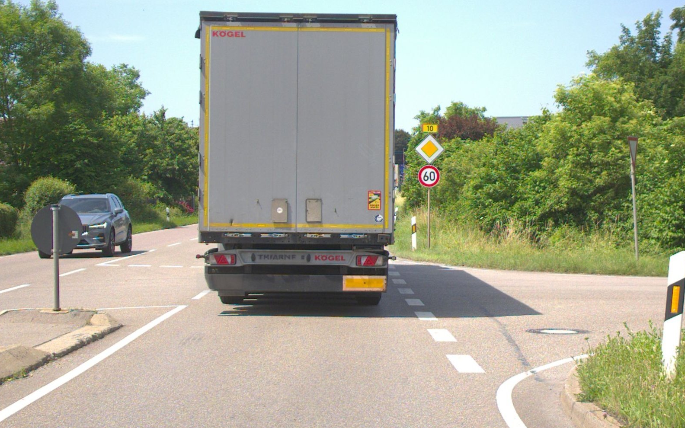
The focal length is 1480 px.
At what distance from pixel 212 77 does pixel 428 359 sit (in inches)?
233

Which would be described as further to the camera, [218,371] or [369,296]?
[369,296]

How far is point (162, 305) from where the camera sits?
827 inches

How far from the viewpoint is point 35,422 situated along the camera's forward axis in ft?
32.8

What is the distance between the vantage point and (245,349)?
1508 centimetres

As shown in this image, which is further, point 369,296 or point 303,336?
point 369,296

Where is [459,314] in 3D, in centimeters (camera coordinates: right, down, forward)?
(162, 139, 2053)

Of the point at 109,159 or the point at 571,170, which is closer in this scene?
the point at 571,170

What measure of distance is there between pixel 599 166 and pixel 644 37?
38.3 metres

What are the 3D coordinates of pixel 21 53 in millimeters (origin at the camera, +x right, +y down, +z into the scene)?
(-14827, -7374, 68626)

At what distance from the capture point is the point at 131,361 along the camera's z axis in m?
14.0

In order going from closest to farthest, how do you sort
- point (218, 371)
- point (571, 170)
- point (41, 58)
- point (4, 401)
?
1. point (4, 401)
2. point (218, 371)
3. point (571, 170)
4. point (41, 58)

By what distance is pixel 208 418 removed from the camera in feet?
33.5

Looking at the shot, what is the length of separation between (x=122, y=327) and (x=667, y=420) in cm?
949

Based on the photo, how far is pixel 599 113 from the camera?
43.1 metres

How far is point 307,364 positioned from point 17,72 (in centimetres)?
5728

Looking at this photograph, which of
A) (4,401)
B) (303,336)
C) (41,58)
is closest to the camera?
(4,401)

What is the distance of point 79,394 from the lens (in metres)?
11.5

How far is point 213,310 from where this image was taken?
20.1 m

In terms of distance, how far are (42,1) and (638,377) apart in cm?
6221

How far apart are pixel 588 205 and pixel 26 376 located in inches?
1294

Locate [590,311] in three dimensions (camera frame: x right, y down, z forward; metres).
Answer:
(3.48, 1.37, 20.74)

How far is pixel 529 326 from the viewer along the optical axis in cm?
1857
